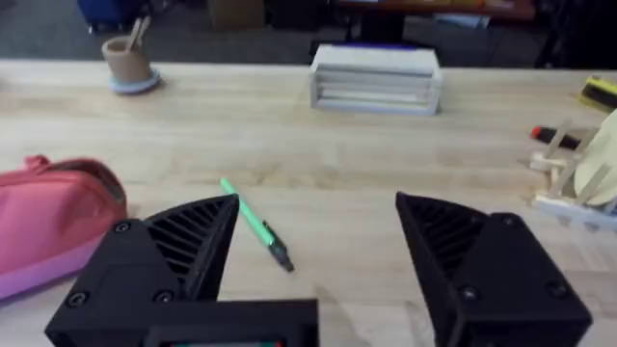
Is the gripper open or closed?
The gripper is open.
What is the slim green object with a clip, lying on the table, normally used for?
It is normally used for writing or drawing.
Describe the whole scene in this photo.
A black two-fingered gripper reaches over a light wooden tabletop where a green pen with a dark end lies. A pinkish-red pouch sits on the left, a white box-like object with slots stands near the far edge, and a small cup on a light-coloured coaster is at the back left. On the right there is a rack with pegs holding a pale round item, near a red-tipped dark object.
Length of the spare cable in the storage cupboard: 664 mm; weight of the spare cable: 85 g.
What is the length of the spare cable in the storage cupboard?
664 mm
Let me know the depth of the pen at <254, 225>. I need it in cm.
Approximately 35.2 cm
